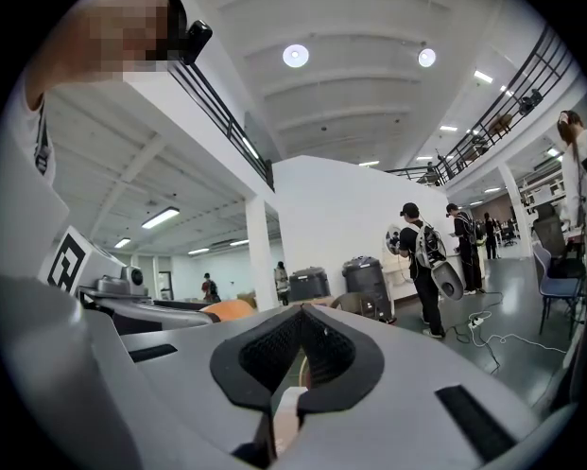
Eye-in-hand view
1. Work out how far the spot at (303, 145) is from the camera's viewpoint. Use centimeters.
Roughly 506.7 centimeters
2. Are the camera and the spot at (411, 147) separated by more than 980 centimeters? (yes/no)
No
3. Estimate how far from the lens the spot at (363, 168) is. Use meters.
Roughly 2.664 meters
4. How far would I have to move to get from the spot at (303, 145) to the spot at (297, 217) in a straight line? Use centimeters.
Roughly 393.9 centimeters
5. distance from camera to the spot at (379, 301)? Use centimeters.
Roughly 161.2 centimeters
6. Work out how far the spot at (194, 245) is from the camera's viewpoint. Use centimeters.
Roughly 487.6 centimeters
